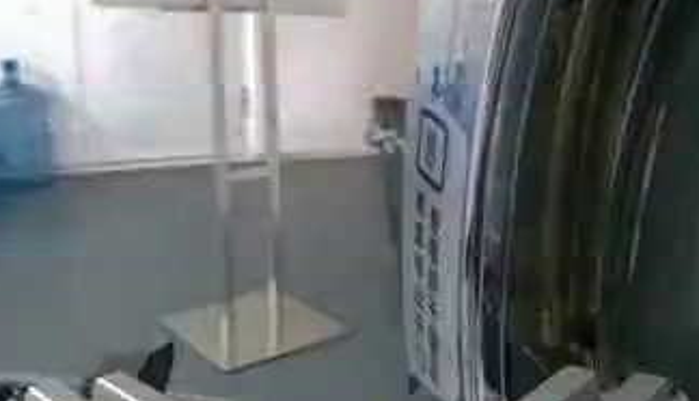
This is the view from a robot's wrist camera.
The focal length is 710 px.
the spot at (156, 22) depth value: 10.2 ft
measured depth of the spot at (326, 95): 11.0 ft
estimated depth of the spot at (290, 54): 10.7 ft
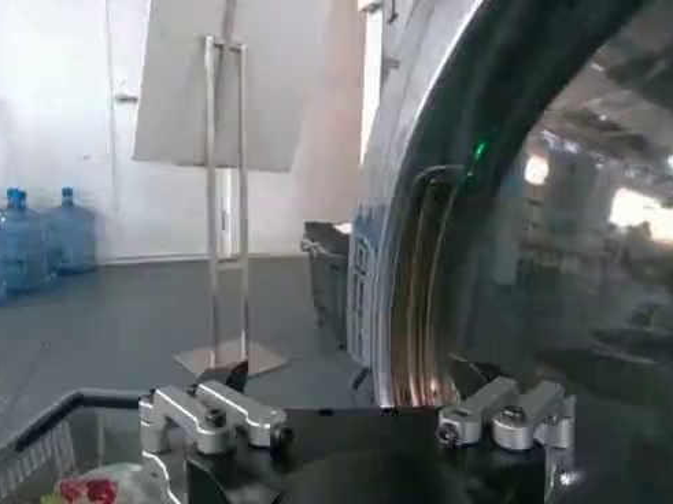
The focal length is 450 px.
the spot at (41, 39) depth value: 9.0 ft
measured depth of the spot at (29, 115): 9.1 ft
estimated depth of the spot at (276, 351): 5.3 ft
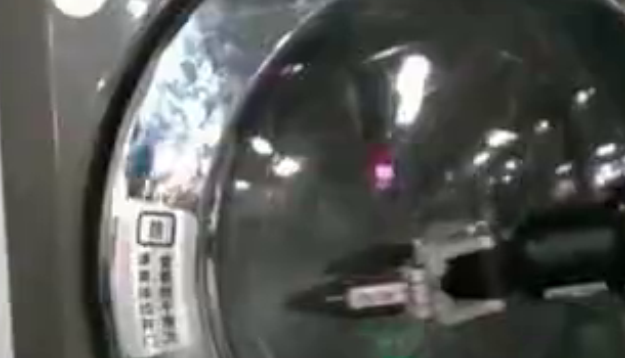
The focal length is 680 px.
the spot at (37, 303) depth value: 1.6 ft
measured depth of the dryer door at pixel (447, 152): 1.8 ft
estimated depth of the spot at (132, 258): 1.5 ft
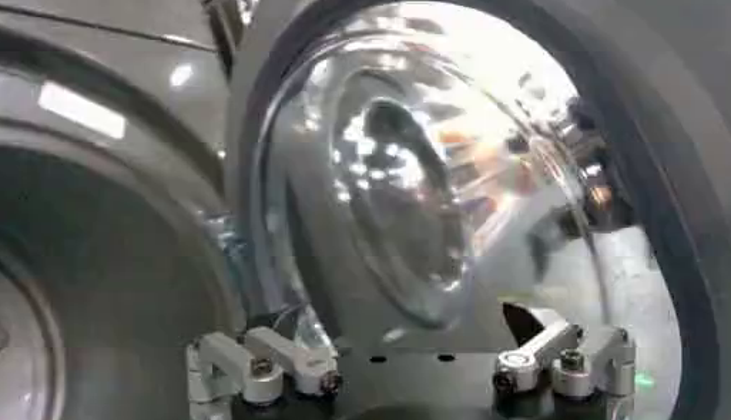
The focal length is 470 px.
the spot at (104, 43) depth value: 1.6 ft
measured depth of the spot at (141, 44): 1.7 ft
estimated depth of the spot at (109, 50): 1.6 ft
